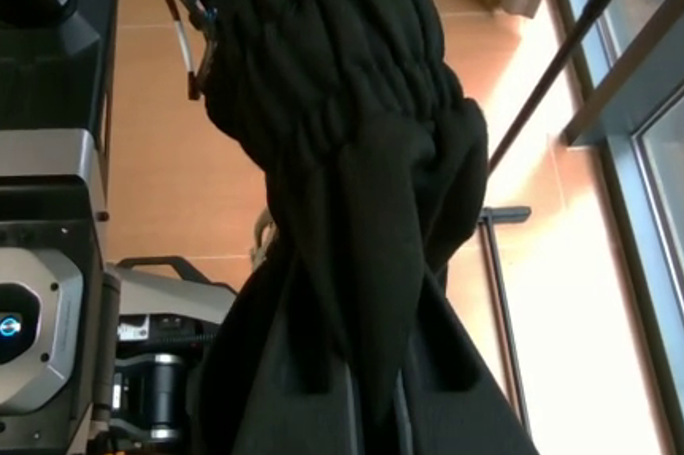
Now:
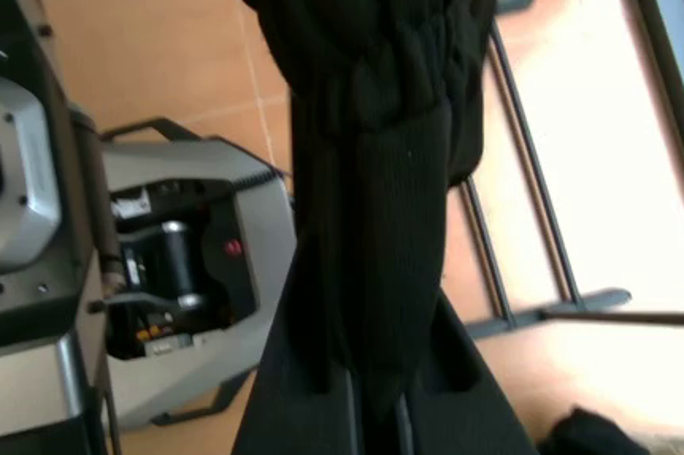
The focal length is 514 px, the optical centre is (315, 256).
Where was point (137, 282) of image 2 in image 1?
[117, 408]
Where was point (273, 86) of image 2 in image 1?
hidden
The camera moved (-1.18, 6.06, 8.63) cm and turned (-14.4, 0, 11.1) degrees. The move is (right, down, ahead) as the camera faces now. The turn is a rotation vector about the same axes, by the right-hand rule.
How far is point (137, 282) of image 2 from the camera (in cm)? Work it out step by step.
Match in image 1: (117, 408)
Lens distortion: small
With the camera's turn undone = (117, 408) rotated by (14.4, 0, -11.1) degrees = (146, 308)
Shift in y = 308 - 282 = 26 px
Pixels from centre = 308 - 256 = 52 px
Depth = (focal length * move down - pixels from centre * move ahead) / shift = (514 * 6.06 - 52 * 8.63) / 26 = (3114.84 - 448.76) / 26 = 2666.08 / 26 = 102.5 cm
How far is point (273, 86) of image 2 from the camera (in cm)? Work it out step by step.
Match in image 1: hidden, so can't triangulate
Estimated depth ~ 124.2 cm
